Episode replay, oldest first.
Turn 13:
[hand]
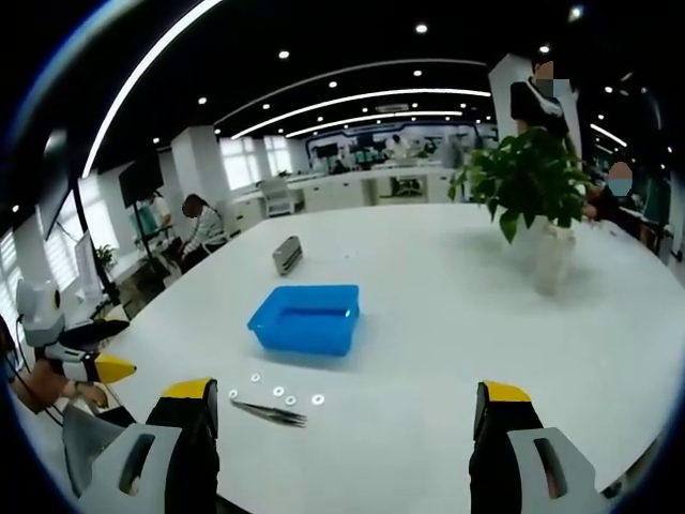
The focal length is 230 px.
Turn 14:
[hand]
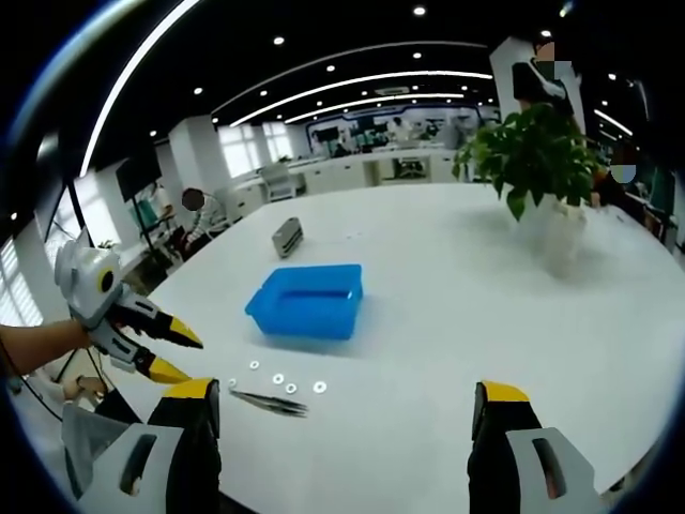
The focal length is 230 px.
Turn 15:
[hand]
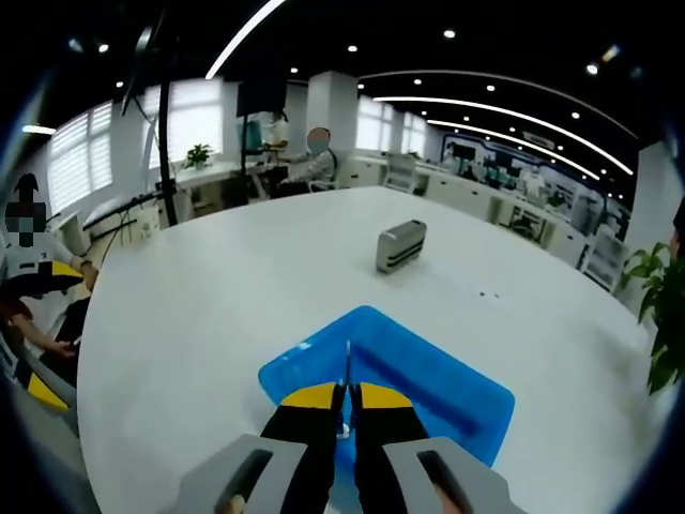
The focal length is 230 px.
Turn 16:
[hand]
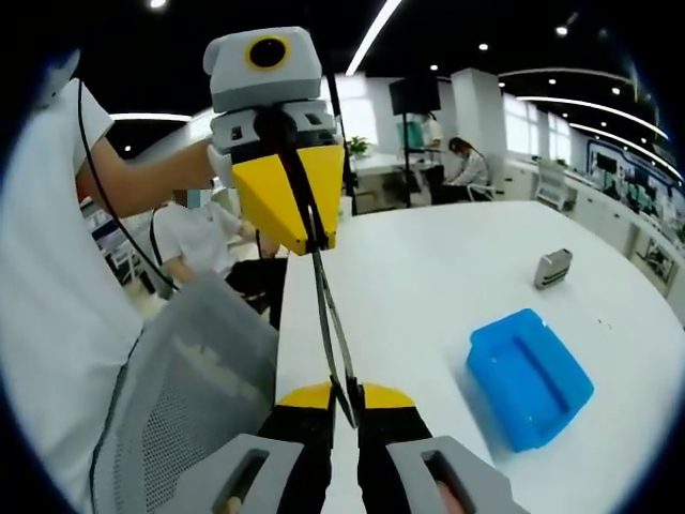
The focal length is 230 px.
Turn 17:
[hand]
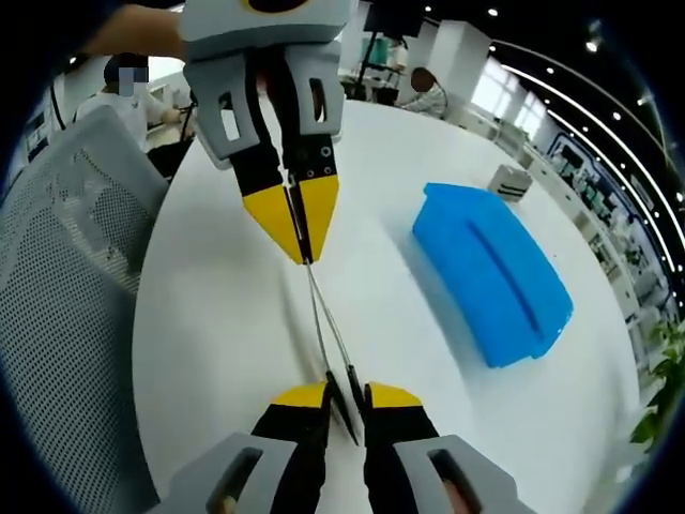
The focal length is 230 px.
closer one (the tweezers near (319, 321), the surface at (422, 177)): the tweezers near (319, 321)
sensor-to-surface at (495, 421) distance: 11.9cm
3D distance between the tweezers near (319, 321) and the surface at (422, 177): 26.8cm
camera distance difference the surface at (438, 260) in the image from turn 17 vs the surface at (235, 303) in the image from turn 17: 4.8cm
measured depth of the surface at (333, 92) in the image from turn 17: 8.9cm
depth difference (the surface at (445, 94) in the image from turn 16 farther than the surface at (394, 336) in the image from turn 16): 294.4cm
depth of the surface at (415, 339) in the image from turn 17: 15.1cm
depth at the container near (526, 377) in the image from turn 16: 20.5cm
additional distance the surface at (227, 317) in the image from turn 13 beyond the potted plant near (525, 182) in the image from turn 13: 13.8cm
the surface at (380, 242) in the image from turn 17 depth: 19.9cm
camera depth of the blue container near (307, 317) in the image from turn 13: 41.5cm
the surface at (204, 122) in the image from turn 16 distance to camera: 306.8cm
